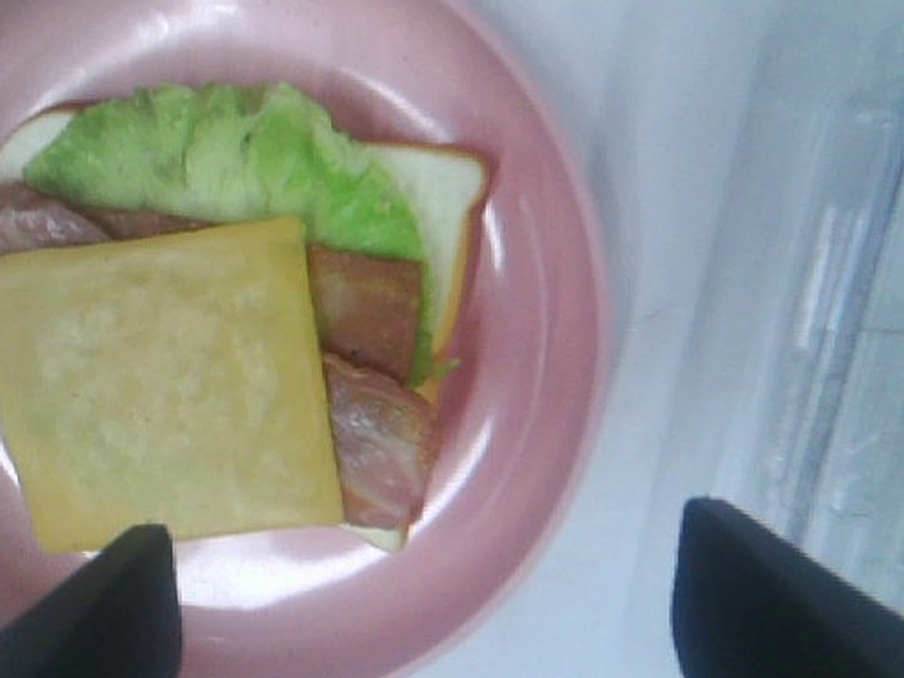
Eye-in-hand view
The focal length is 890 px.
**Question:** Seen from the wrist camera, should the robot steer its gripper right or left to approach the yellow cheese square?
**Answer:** Left

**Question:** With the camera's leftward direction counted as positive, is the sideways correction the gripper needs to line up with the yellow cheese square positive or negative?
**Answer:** Positive

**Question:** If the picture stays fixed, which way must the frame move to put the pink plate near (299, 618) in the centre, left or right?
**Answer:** Left

